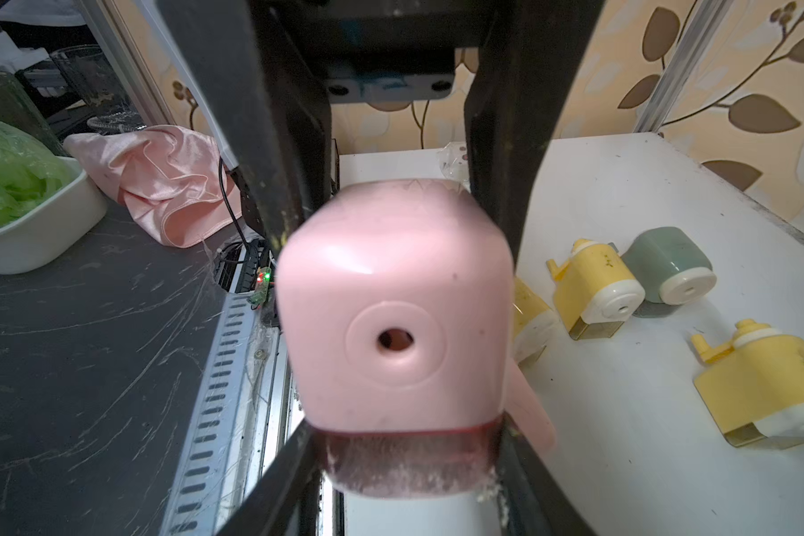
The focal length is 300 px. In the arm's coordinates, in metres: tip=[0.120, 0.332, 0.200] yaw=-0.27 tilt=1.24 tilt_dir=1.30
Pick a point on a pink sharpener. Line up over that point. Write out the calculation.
Pink sharpener: pixel (393, 301)
Spot straight below the gripper: (405, 520)
Error right in the picture ≈ -0.004 m
Error up in the picture ≈ 0.007 m
Picture right, in the arm's axes = (cos(yaw), sin(yaw)) = (cos(-0.27), sin(-0.27)) = (0.964, -0.267)
Picture up, in the arm's axes = (-sin(yaw), cos(yaw)) = (0.267, 0.964)
Move = error right × picture right + error up × picture up = -0.004 × (0.964, -0.267) + 0.007 × (0.267, 0.964) = (-0.002, 0.008) m
New position = tip + move = (0.120, 0.332) + (-0.002, 0.008) = (0.118, 0.340) m
Length of the move = √((-0.002)² + 0.008²) = 0.008 m
Lined up before the move (within 0.02 m)? 0.008 < 0.02, so yes
